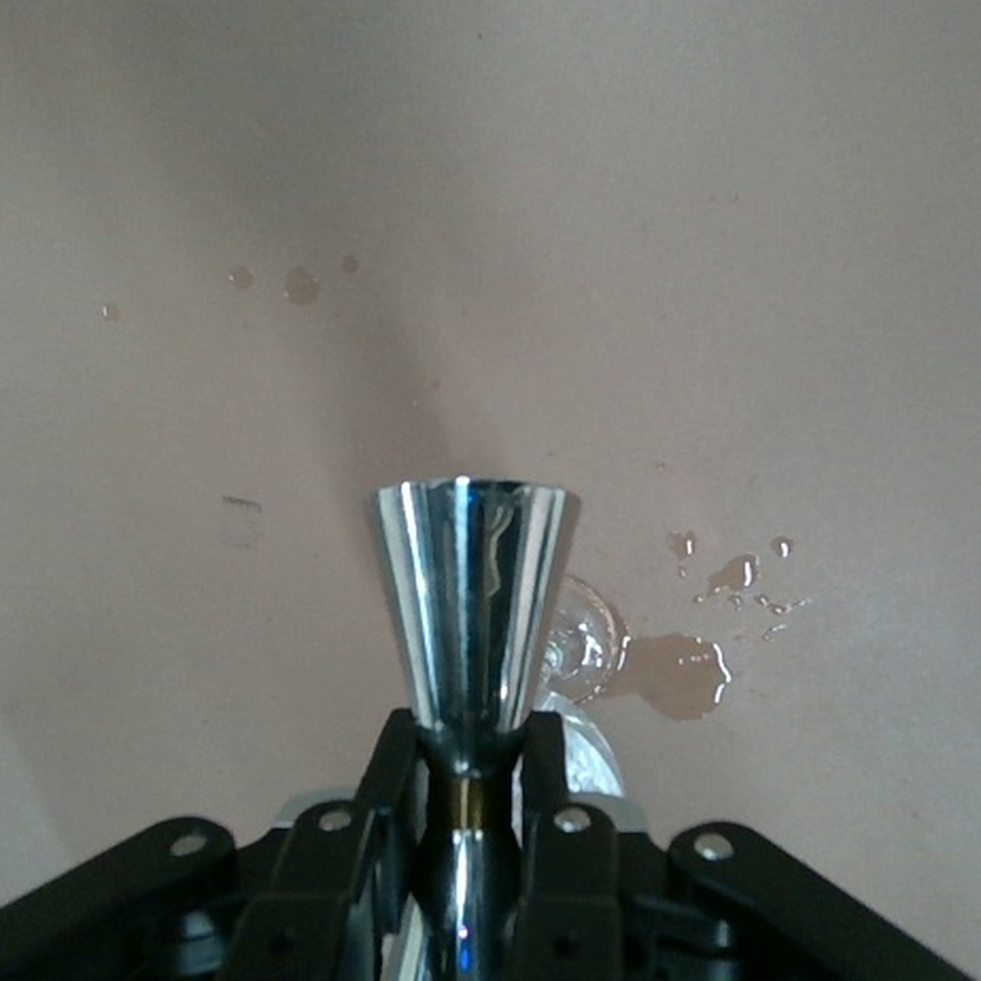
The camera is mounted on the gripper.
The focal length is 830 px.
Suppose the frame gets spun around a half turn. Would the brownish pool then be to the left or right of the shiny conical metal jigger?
left
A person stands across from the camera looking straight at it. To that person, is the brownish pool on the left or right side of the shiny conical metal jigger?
left
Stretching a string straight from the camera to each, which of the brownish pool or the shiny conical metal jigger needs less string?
the shiny conical metal jigger
